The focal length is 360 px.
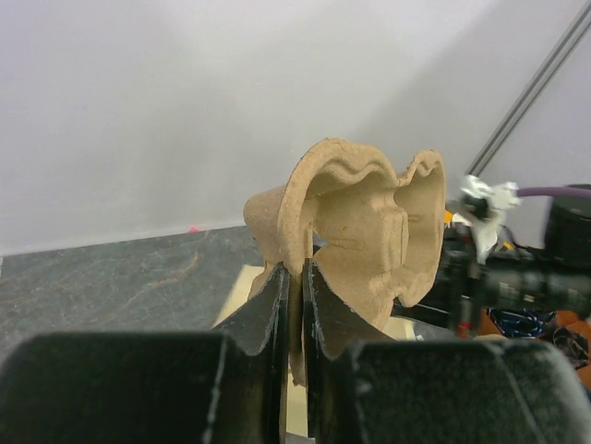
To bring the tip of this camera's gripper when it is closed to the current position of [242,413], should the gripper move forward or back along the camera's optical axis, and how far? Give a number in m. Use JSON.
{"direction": "back", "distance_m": 0.108}

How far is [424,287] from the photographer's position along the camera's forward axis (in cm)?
26.3

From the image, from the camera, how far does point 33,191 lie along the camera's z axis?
2.000 ft

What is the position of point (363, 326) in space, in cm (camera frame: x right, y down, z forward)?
(1.4, 2.3, 8.1)

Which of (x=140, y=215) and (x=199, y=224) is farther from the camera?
(x=199, y=224)

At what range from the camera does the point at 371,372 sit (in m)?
0.032

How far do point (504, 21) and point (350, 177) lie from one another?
77.0cm

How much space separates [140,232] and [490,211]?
26.56 inches

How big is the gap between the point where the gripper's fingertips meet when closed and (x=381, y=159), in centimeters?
7.1

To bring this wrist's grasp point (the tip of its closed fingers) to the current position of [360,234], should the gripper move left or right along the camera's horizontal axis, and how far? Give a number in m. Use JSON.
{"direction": "right", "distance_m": 0.035}

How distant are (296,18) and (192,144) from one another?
277mm

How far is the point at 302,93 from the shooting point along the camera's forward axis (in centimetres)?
66.4

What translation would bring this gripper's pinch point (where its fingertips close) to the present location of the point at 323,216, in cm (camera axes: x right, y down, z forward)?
(1.5, -2.2, 6.1)

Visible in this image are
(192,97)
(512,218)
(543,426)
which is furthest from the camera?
(512,218)

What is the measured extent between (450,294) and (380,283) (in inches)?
7.57

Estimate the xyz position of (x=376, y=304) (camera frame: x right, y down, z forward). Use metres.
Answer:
(0.042, 0.045, 0.202)

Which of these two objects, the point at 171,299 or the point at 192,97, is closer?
the point at 192,97

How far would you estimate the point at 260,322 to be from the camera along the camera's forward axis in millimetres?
84

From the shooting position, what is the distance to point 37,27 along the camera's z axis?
0.450m

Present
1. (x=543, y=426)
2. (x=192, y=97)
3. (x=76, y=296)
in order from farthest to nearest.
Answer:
(x=76, y=296) → (x=192, y=97) → (x=543, y=426)

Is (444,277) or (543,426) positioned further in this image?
(444,277)

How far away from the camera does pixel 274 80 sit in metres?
0.623

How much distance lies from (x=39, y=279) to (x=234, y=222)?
390mm

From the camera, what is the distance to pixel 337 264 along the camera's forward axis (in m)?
0.211

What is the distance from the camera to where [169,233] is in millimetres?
787

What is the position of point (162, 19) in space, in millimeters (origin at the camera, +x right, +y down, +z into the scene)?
(-192, -281, 495)

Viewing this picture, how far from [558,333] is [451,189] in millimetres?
491
